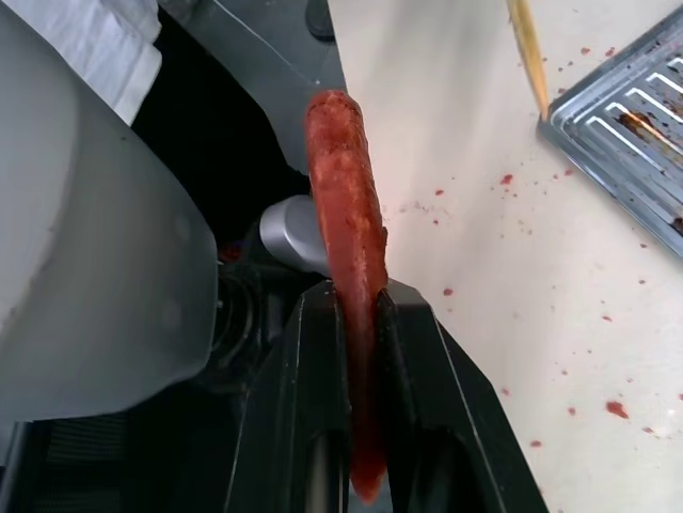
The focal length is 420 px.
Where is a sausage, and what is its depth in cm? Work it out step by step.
Position in the image: (346, 224)
Opposite edges: (332, 90), (385, 470)
Apparent size = √((385 - 332)² + (470 - 90)²) = 384 px
Real size ≈ 8.0 cm
Distance from the camera = focal length × real size / apparent size = 420 × 8.0 / 384 = 8.8 cm
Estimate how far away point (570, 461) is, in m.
0.200
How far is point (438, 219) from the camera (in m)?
0.274
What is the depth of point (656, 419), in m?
0.188
